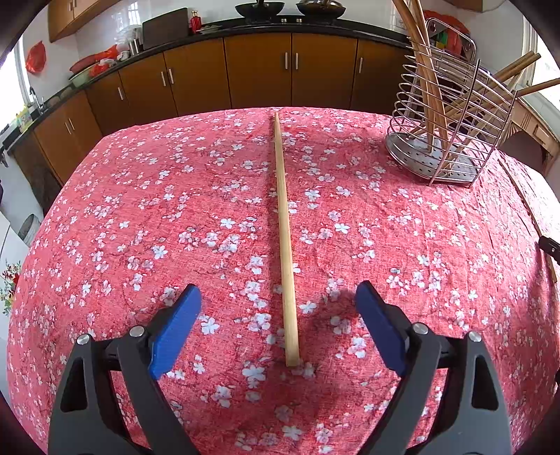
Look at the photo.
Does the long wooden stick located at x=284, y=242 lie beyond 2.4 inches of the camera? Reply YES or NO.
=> YES
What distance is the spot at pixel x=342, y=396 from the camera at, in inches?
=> About 3.2 inches
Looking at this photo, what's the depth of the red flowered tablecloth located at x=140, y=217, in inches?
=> About 6.0 inches
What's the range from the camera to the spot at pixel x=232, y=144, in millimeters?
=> About 211 millimeters
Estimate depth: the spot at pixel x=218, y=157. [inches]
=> About 7.8 inches
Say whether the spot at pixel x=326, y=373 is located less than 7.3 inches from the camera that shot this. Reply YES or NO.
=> YES
